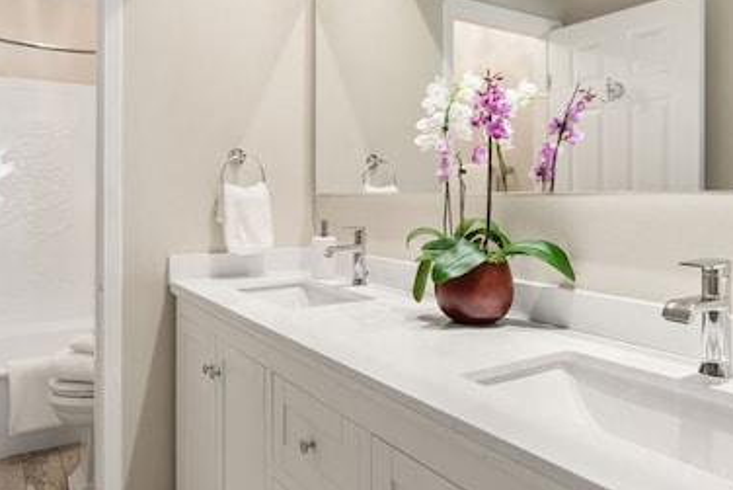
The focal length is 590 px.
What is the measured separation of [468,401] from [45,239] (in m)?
3.16

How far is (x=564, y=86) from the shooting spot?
1320 millimetres

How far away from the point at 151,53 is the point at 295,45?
542mm

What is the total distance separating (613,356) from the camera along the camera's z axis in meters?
1.10

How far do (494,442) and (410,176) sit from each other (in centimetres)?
115

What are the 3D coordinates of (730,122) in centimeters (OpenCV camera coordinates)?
(64, -22, 107)

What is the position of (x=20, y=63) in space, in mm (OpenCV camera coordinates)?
(-2055, -1073, 3243)

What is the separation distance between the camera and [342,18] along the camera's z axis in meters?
2.01

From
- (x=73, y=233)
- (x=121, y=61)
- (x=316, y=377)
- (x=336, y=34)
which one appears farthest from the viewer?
(x=73, y=233)

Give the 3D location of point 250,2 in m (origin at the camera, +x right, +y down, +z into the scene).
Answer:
(-0.41, -0.86, 1.98)

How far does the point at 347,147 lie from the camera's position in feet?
6.64

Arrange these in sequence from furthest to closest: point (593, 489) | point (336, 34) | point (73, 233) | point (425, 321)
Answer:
point (73, 233) → point (336, 34) → point (425, 321) → point (593, 489)

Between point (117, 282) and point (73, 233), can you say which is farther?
point (73, 233)

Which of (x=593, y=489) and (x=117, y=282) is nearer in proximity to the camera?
(x=593, y=489)

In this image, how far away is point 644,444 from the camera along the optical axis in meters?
0.99

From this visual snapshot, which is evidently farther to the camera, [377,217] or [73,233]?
[73,233]

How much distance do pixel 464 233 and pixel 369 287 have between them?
1.61 feet

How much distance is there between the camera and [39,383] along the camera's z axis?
250 cm

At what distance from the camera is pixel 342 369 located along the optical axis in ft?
3.30

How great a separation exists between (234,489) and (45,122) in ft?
8.66

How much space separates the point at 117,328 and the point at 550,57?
1.45 meters

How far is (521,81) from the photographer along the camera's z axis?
1394mm

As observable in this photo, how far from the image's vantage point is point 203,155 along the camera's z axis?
192 centimetres
